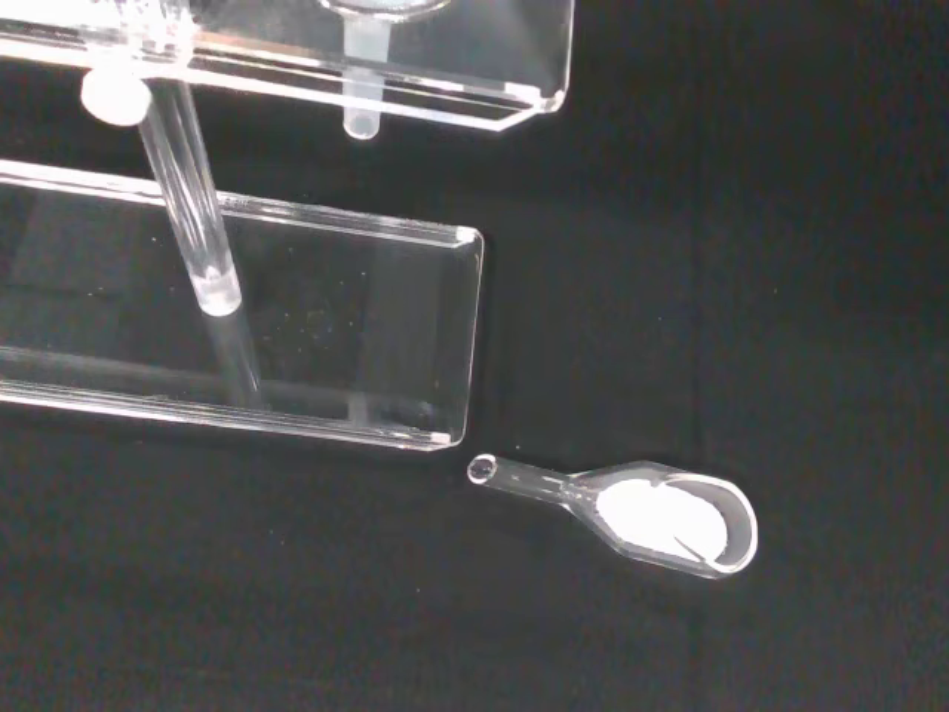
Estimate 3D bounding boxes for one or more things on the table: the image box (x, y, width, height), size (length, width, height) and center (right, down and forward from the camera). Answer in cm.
- clear glass scoop: [469, 454, 289, 124]; [10.7, 3.4, 1.6]; [5.2, 5.4, 33.6] cm

